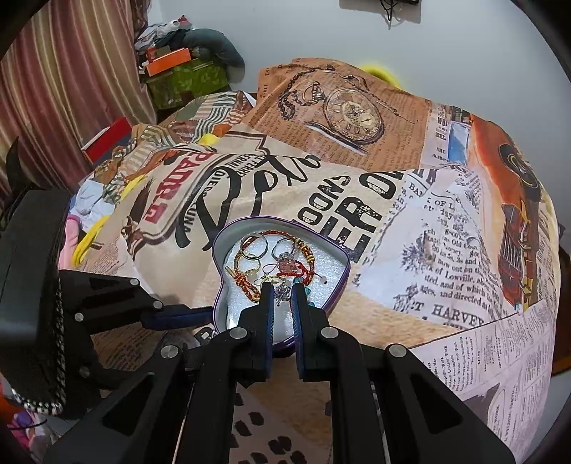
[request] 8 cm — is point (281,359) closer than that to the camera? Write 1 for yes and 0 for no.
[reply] 0
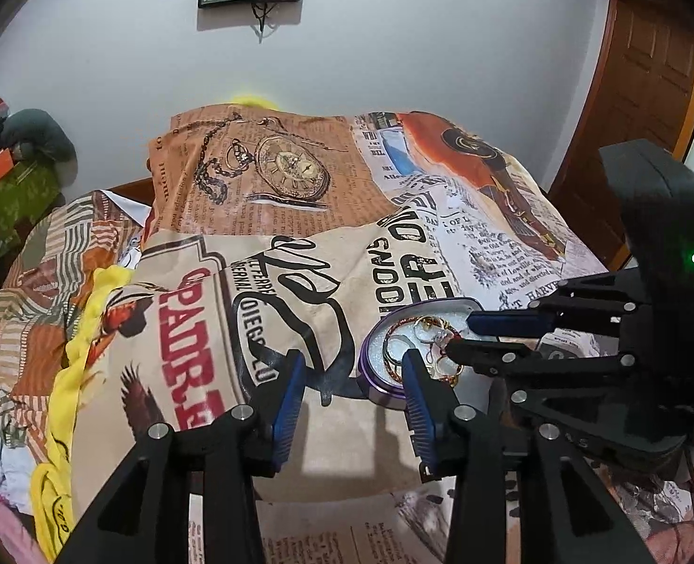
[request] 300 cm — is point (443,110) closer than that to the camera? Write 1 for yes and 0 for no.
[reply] 1
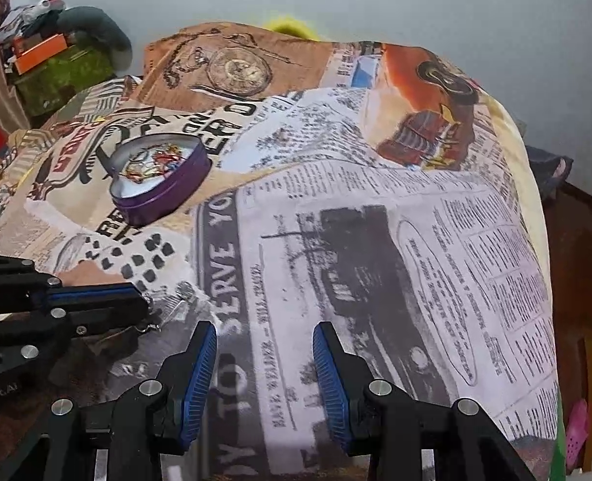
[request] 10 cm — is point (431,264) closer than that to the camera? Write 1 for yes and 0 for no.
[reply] 0
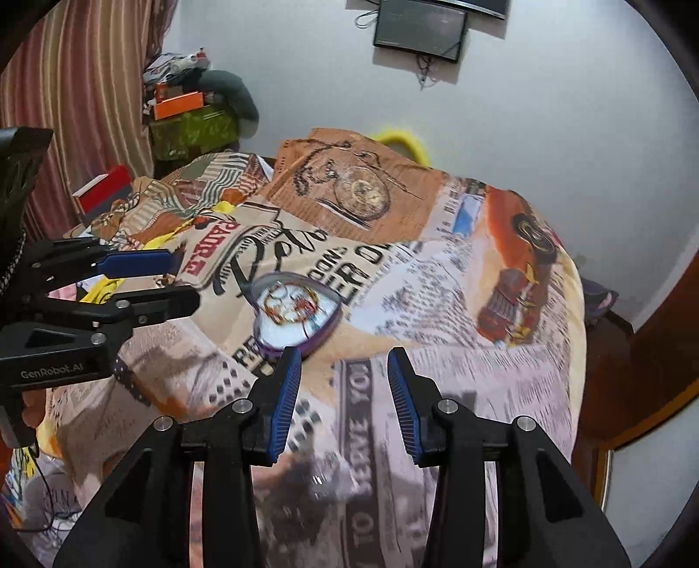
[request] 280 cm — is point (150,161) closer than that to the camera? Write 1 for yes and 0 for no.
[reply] 1
